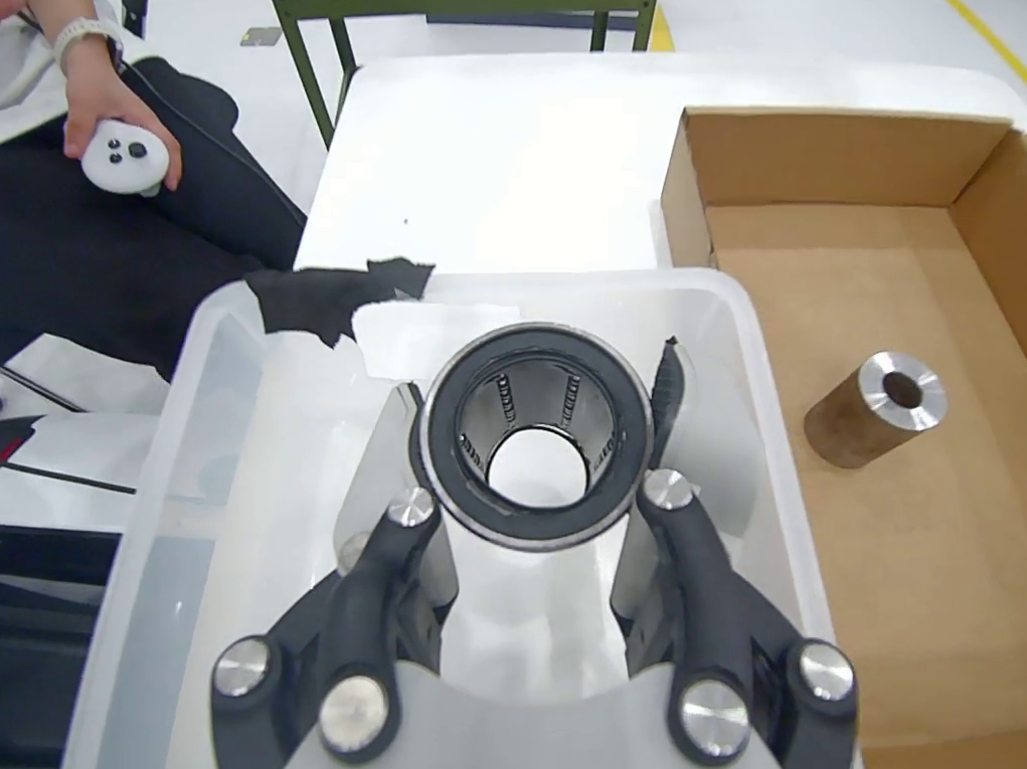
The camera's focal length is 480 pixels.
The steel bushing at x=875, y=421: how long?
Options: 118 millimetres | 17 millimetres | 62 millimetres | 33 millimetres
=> 62 millimetres
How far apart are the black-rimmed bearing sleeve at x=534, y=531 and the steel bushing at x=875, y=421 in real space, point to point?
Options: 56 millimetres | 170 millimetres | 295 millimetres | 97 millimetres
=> 170 millimetres
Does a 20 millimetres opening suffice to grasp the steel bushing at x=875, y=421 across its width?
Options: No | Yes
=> No
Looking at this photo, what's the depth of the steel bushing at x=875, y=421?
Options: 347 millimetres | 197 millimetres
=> 197 millimetres
